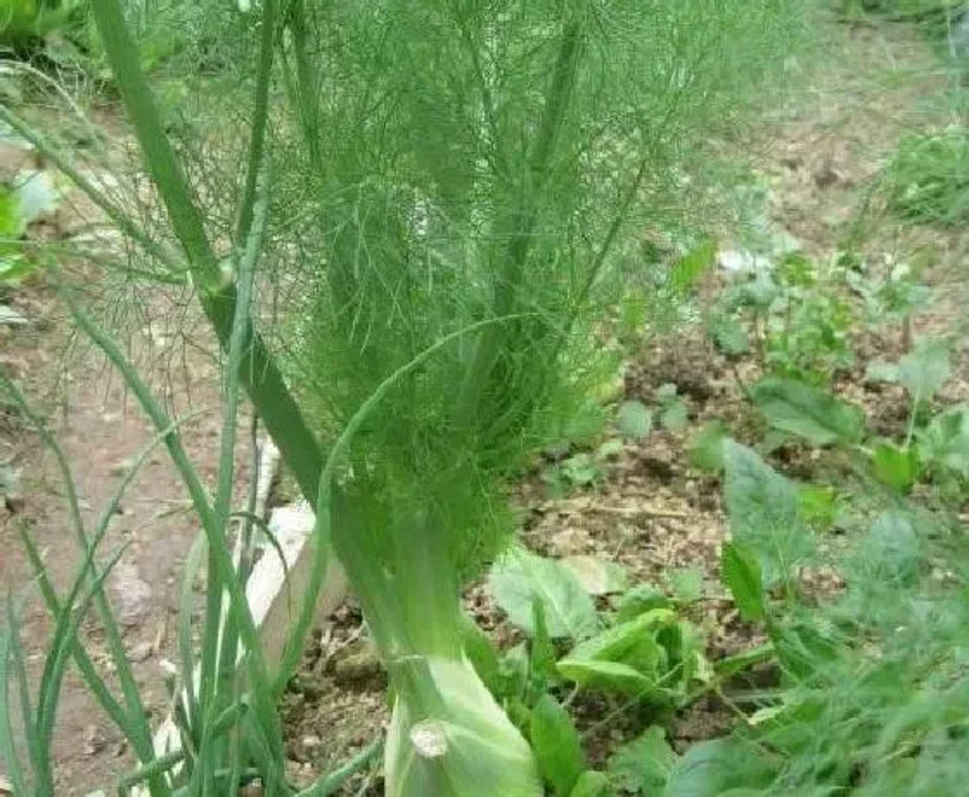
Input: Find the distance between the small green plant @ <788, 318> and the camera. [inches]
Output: 87.6 inches
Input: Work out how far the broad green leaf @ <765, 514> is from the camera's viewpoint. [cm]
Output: 172.7 centimeters
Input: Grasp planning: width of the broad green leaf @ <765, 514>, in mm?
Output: 55 millimeters
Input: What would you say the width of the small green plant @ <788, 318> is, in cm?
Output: 13.3 centimeters
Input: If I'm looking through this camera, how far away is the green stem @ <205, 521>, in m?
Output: 1.334 meters
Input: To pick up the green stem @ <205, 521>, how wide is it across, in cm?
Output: 0.9 centimeters
